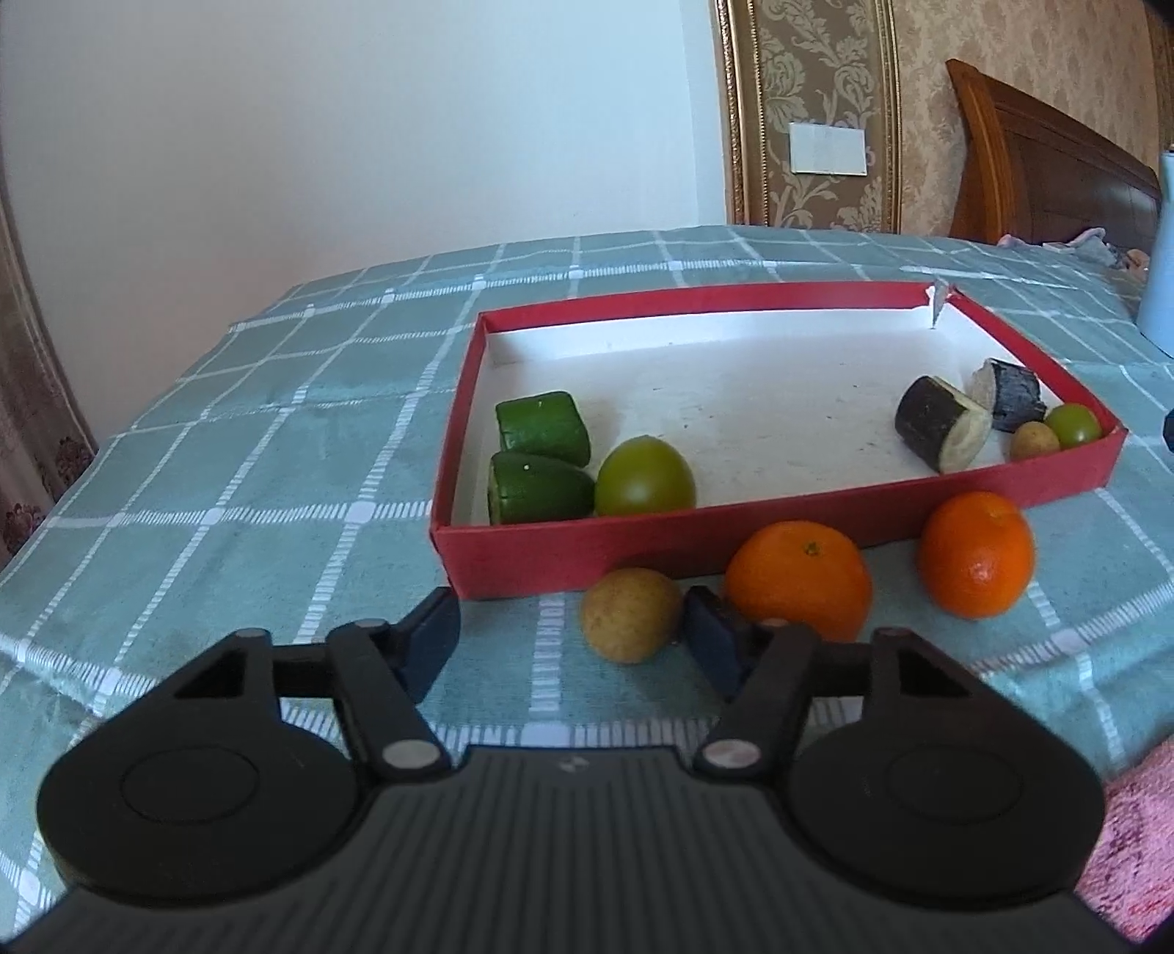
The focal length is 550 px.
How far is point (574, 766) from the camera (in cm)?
5.9
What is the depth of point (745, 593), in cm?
14.0
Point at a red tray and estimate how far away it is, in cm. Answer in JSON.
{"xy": [759, 403], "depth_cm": 25.9}
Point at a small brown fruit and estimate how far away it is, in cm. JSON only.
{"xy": [632, 615], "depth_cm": 14.1}
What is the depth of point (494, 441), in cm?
25.2
